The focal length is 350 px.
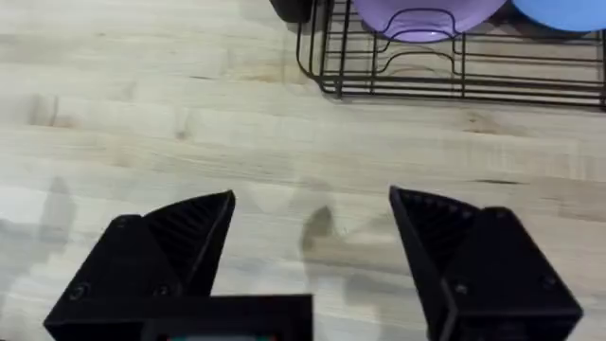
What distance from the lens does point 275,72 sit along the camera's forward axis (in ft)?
1.55

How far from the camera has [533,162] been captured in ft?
1.35

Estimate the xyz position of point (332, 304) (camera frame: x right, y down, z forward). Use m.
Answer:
(0.030, 0.165, 0.411)

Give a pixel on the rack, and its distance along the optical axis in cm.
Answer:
[454,77], 44.2 cm

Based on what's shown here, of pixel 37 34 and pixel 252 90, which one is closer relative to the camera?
pixel 252 90

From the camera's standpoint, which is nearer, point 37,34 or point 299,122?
point 299,122

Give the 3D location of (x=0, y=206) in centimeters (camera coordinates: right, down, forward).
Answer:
(-43.2, 5.8, 48.8)

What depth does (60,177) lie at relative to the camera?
484 millimetres

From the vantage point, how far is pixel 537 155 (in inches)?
16.28

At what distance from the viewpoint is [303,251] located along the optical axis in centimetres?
42.6

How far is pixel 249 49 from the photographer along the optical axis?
0.48 meters

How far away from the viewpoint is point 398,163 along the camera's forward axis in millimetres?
431

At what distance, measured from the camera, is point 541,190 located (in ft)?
1.33

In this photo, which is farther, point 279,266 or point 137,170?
point 137,170

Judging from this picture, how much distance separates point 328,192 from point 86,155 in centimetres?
34.2

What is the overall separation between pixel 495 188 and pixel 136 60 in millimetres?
513

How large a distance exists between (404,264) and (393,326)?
0.07 m

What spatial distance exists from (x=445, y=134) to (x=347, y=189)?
0.14 m
